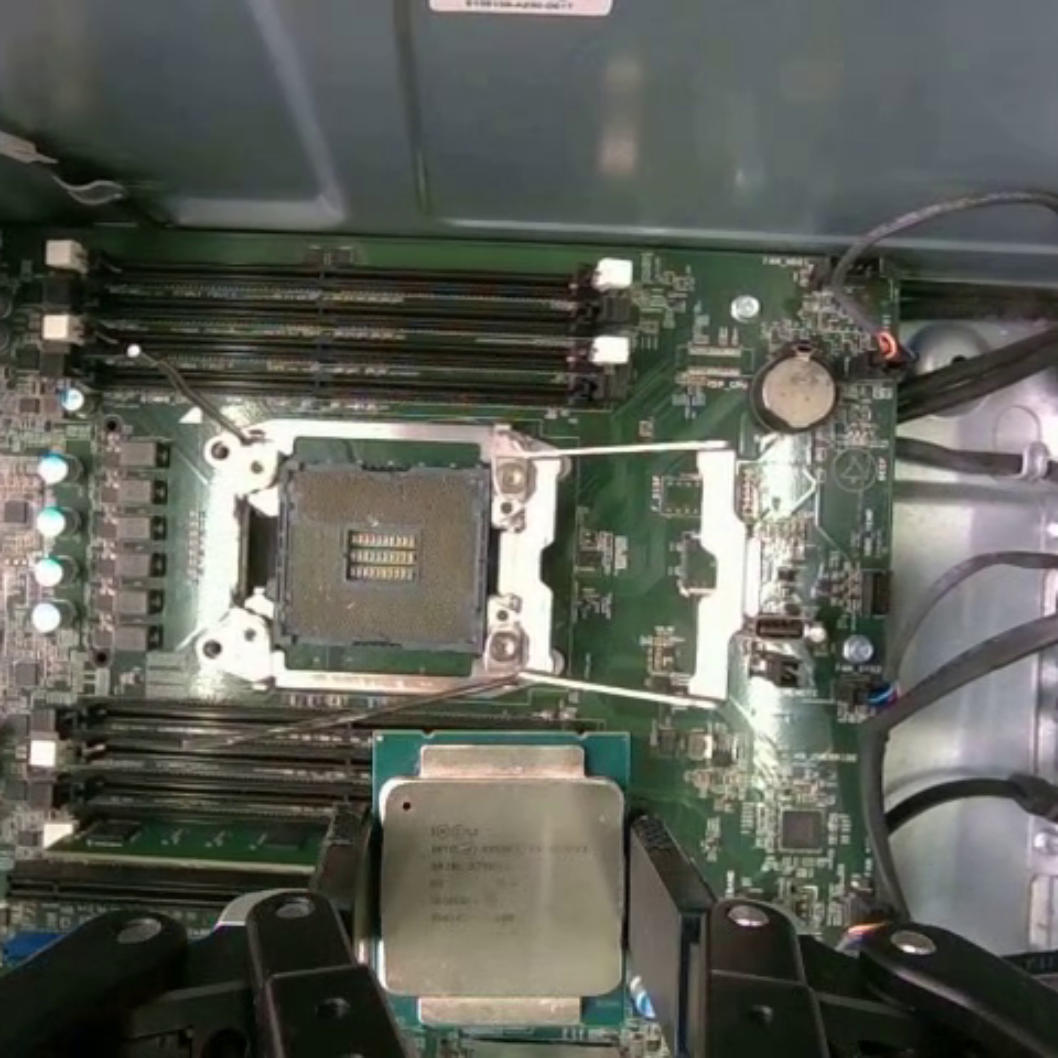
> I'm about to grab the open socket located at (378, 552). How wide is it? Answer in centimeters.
about 9 centimeters
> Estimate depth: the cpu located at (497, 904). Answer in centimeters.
about 15 centimeters
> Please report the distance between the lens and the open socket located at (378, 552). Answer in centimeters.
about 25 centimeters
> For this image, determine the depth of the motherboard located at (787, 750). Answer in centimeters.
about 25 centimeters
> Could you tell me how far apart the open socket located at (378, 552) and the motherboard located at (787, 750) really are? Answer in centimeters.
about 13 centimeters
